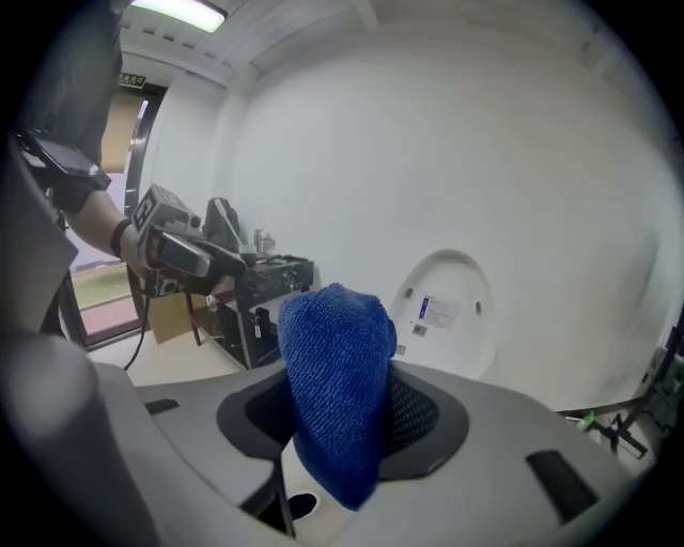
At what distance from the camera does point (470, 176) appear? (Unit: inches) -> Around 20.2 inches.
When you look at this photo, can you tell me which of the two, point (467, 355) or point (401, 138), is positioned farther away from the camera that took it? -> Point (401, 138).
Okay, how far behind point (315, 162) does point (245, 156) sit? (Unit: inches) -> Around 9.8 inches.
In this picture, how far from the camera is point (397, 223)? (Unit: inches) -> Around 26.8 inches.
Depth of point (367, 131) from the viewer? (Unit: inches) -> Around 25.8 inches.
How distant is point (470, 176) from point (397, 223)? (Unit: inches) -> Around 15.3 inches.
